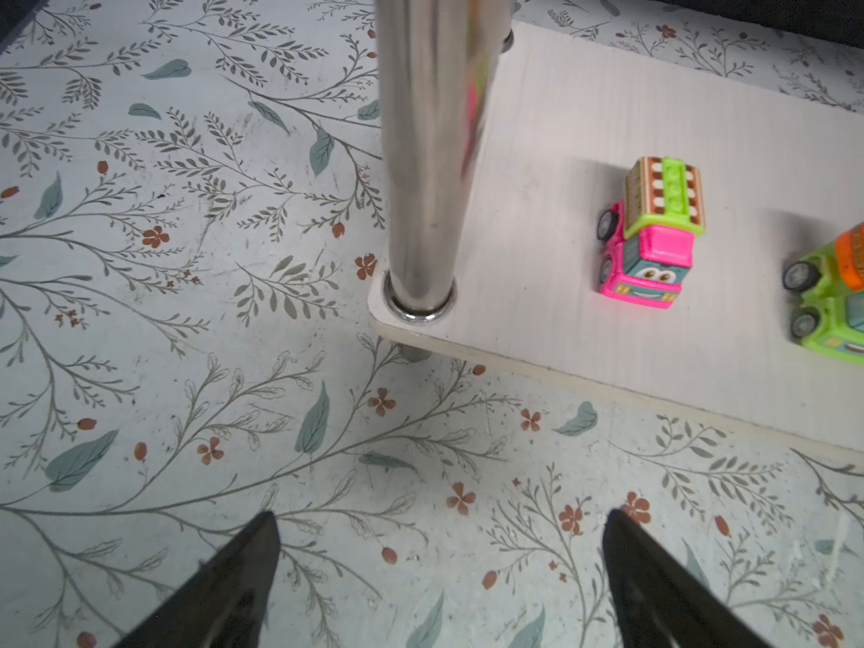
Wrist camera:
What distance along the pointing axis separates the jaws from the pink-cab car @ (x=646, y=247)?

7.2 centimetres from the fingertips.

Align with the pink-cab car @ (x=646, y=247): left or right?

Pretty sure it's right.

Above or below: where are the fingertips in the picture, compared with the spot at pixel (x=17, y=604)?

The fingertips appear above the spot at pixel (x=17, y=604) in the picture.

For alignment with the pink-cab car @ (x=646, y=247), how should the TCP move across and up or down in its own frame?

It's 7.9 centimetres to the right and 5.0 centimetres up.

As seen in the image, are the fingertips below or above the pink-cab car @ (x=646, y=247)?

The fingertips appear below the pink-cab car @ (x=646, y=247) in the image.

